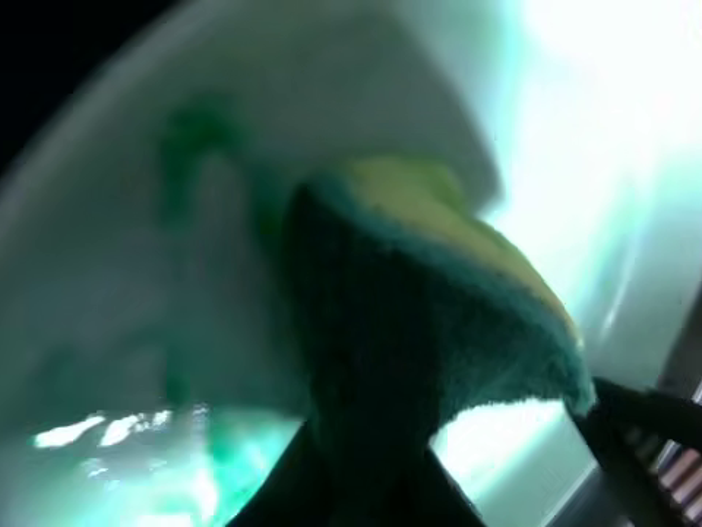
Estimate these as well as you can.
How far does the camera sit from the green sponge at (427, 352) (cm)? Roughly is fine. 7 cm.
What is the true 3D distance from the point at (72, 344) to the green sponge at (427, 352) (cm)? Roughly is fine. 6 cm.
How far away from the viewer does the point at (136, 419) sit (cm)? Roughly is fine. 8 cm.
